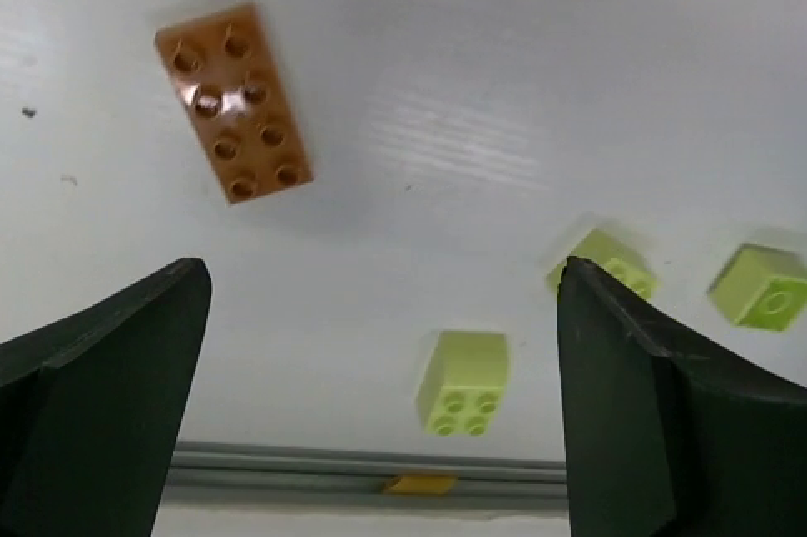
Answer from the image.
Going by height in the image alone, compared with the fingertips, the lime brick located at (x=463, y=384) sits lower.
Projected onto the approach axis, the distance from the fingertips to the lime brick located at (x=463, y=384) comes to 4 cm.
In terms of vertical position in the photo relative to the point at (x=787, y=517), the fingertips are further up.
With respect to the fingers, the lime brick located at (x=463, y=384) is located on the right.
